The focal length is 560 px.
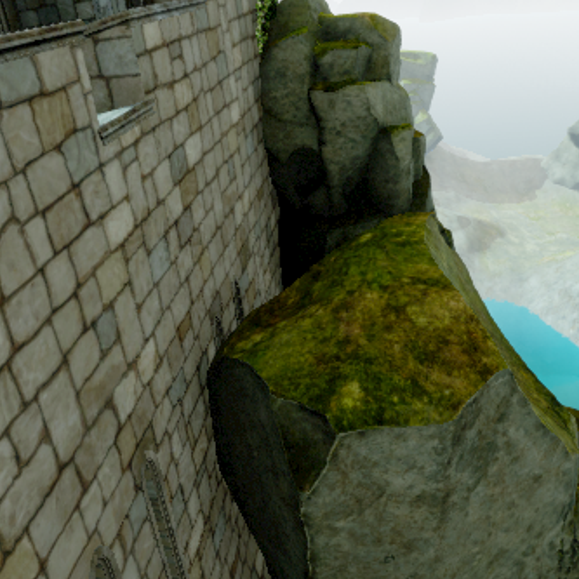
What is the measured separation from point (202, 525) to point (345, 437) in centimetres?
298

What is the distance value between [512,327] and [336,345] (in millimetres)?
69689

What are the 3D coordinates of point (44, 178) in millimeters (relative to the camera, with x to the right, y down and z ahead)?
(-1696, -771, 3641)

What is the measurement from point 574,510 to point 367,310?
11.0 feet

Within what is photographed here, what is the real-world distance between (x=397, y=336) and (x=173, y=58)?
3725 mm

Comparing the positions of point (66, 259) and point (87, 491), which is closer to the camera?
point (66, 259)

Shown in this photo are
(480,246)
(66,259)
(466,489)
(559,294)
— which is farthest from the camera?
(480,246)

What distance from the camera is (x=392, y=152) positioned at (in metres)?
9.21

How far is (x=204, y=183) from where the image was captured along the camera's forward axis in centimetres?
676

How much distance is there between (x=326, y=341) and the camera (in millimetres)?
5635

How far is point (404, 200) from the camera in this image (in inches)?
383

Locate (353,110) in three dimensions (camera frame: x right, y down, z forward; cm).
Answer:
(104, -298, 896)

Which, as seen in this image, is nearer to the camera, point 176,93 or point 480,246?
point 176,93

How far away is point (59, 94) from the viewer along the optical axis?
3.76 metres

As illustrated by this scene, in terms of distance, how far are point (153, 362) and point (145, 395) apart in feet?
1.07

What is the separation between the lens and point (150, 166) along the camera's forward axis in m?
5.24

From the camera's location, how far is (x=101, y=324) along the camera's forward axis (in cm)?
447

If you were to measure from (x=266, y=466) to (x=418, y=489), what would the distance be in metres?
1.44

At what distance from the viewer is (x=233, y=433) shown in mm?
6501

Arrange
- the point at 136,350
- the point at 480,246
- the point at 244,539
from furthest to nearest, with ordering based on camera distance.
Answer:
1. the point at 480,246
2. the point at 244,539
3. the point at 136,350

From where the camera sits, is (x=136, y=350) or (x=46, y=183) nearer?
(x=46, y=183)

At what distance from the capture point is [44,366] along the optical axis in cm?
376

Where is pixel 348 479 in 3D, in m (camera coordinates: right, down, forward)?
(0.47, 1.56, 5.07)
